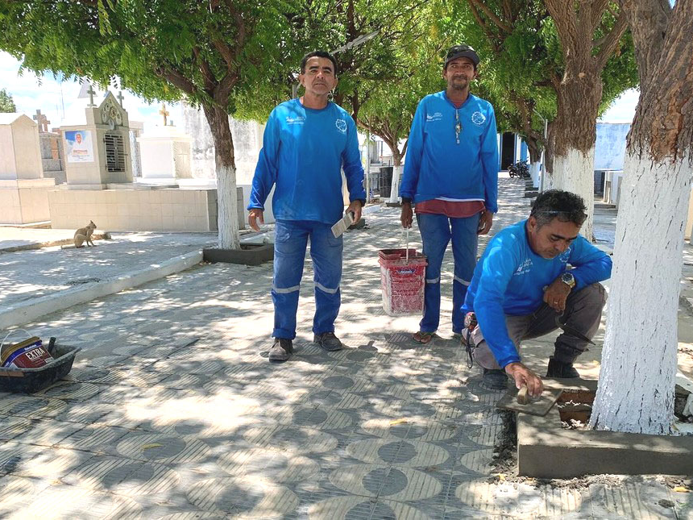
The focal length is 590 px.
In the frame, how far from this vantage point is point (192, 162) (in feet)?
77.1

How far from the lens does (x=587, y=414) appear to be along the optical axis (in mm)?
2887

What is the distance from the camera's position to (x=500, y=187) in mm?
29982

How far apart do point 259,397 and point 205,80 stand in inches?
231

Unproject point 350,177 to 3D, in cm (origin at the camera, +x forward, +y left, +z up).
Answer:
(439, -3, 62)

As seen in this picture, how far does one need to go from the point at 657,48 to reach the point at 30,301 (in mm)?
5520

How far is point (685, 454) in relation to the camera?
2.42 m

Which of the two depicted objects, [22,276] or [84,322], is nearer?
[84,322]

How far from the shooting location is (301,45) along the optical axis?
9.89 meters

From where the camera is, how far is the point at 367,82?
41.3 feet

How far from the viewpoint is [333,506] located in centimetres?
240

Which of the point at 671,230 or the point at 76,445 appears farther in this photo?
the point at 76,445

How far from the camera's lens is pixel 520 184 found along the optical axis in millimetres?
33368

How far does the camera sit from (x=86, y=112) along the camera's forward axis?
44.2ft

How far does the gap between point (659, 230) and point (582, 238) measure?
106 centimetres

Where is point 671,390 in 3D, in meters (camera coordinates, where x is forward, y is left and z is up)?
(2.61, -1.44, -0.58)

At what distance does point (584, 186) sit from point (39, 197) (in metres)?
12.3

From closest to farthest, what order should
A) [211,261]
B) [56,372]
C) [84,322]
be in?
1. [56,372]
2. [84,322]
3. [211,261]

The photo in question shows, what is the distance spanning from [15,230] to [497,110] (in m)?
18.0

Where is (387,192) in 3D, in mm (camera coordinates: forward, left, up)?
(28652, -2023, 3301)

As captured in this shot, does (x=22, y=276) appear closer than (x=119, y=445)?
No

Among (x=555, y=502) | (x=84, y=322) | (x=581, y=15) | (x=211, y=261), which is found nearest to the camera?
(x=555, y=502)

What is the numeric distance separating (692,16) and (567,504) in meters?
1.94
